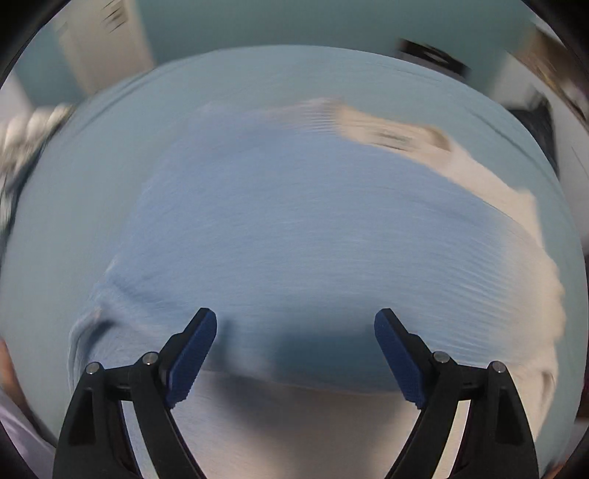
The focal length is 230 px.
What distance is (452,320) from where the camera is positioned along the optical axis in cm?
12.5

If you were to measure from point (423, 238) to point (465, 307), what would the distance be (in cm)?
6.3

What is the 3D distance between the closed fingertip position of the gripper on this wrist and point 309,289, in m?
0.017

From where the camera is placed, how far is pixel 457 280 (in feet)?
0.447

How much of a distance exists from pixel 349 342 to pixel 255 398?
0.066m

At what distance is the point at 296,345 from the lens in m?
0.126

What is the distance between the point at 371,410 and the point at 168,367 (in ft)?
0.377

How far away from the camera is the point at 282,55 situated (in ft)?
1.028

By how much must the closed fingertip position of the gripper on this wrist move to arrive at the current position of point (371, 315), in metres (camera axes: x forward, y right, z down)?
(0.002, 0.047, 0.005)

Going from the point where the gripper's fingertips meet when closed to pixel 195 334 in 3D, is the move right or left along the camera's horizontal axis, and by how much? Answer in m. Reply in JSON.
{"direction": "left", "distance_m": 0.045}

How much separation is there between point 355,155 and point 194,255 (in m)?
0.160

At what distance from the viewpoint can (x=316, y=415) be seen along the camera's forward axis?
0.352 feet

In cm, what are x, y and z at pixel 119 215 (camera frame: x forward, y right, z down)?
(17.1, -17.0, -3.3)

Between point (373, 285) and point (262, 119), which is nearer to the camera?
point (373, 285)

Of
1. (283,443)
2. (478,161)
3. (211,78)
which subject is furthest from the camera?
(211,78)

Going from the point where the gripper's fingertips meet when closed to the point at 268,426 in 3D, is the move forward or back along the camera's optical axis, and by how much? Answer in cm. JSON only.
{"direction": "back", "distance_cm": 2.4}

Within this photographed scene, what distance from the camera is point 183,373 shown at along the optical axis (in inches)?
2.81

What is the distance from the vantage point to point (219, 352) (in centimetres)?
12.4

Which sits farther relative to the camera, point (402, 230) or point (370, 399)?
point (402, 230)

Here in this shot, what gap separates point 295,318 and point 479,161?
27.6 centimetres

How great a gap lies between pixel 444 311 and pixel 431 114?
10.27 inches

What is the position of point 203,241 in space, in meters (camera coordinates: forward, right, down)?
(0.156, -0.066, -0.006)

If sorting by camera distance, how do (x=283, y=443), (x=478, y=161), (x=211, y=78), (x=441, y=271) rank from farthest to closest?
1. (x=211, y=78)
2. (x=478, y=161)
3. (x=441, y=271)
4. (x=283, y=443)

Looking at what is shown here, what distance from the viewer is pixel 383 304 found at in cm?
13.4

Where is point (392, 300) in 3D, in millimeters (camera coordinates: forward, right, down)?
(134, 63, 33)

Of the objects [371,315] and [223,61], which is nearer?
[371,315]

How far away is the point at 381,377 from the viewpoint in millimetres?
115
